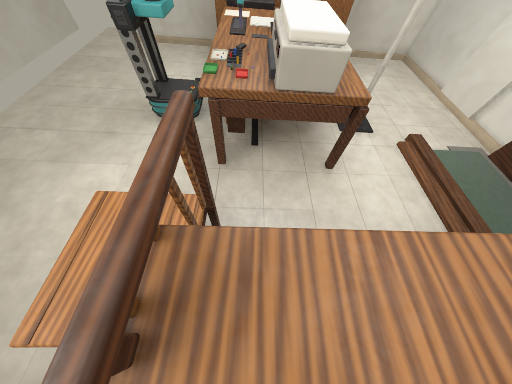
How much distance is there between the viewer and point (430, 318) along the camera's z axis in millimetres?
388

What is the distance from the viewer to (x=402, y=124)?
250.8 centimetres

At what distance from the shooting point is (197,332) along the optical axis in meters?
0.351

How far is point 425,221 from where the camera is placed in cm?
170.3

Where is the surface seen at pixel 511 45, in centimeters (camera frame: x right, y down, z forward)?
(295.2, -169.2, 213.7)

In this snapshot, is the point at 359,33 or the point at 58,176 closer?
the point at 58,176

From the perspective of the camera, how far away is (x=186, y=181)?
5.848ft

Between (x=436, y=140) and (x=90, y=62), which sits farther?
(x=90, y=62)

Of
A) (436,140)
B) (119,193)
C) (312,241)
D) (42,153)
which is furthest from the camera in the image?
(436,140)

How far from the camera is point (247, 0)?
7.531ft

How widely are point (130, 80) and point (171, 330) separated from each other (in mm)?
3434

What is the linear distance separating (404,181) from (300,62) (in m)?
1.667

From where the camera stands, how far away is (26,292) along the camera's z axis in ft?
4.008

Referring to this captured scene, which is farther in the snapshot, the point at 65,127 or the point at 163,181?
the point at 65,127

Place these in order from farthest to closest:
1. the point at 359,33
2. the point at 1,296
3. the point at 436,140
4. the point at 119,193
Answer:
the point at 359,33 > the point at 436,140 > the point at 1,296 > the point at 119,193

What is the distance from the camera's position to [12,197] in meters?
1.582

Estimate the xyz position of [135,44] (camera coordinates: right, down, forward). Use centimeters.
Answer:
(-106.0, -129.8, 162.7)

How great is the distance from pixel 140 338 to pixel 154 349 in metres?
0.034

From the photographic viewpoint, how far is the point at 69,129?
206.9cm

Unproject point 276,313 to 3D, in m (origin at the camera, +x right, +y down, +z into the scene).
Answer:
(0.042, 0.247, 0.376)

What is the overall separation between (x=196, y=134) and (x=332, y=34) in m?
1.054

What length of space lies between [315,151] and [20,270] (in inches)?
104.92

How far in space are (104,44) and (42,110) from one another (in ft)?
6.390
